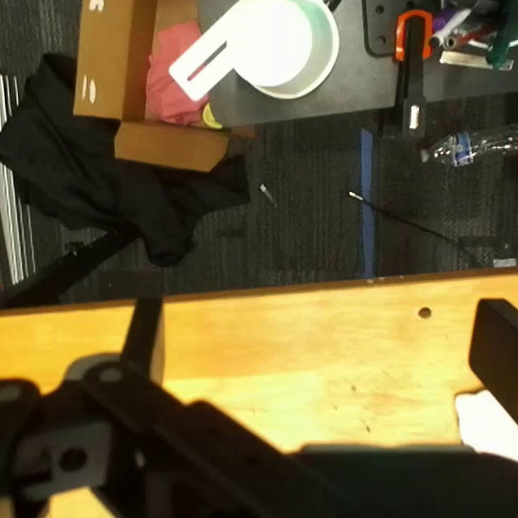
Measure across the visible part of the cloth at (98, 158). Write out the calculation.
Actual size ~ 48.3 cm
Edge pixels: (15, 110), (199, 218)
Apparent size = sqrt((199 - 15)**2 + (218 - 110)**2) = 213 px
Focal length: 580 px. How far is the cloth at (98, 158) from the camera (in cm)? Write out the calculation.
Distance from the camera = focal length * actual size / apparent size = 580 * 48.3 / 213 = 131.5 cm
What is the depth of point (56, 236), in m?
1.46
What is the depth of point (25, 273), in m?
1.45
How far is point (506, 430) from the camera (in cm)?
43.4
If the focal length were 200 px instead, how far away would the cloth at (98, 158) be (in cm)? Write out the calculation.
Distance from the camera = focal length * actual size / apparent size = 200 * 48.3 / 213 = 45.4 cm
